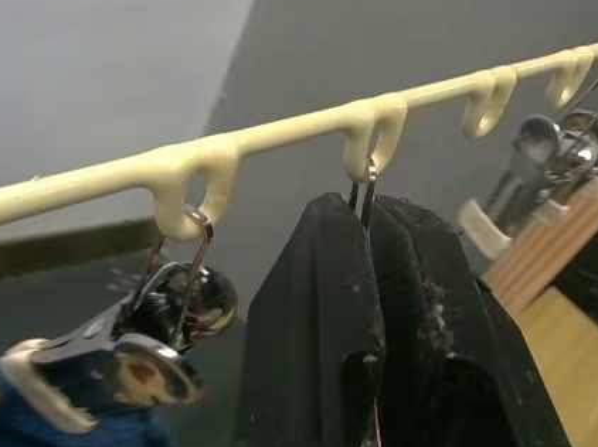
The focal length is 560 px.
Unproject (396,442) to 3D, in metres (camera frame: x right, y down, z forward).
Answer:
(0.012, 0.026, 0.069)

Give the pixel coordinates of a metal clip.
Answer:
(367,197)

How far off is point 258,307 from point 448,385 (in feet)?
0.087

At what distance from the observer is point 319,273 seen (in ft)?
0.239

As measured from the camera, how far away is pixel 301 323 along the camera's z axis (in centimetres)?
6.8

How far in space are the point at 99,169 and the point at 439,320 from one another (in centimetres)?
5.4

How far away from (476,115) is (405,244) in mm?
40

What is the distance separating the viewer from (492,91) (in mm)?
102

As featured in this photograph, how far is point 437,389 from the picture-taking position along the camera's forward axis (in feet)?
0.217

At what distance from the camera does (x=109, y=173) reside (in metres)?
0.083

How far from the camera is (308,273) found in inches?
2.93

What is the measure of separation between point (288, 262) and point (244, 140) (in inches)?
0.87

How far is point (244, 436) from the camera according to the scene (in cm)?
6.3

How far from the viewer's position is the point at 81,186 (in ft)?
0.270

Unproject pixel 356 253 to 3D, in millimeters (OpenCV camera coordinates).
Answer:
(8, 4, 76)
